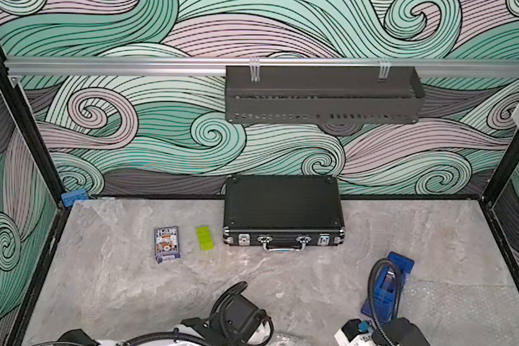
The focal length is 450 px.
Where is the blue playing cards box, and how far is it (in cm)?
(166, 238), 112.5 cm
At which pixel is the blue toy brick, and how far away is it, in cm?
(69, 199), 124.6 cm
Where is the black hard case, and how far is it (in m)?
(268, 210), 1.146 m
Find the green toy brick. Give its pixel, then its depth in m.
(204, 235), 1.138 m
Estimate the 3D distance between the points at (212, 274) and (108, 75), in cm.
51.1
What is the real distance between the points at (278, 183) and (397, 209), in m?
0.328
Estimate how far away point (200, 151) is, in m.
1.172
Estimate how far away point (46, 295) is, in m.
1.041
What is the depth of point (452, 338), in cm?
96.9
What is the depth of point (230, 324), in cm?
72.6
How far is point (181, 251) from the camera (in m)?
1.114
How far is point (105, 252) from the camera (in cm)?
111.9
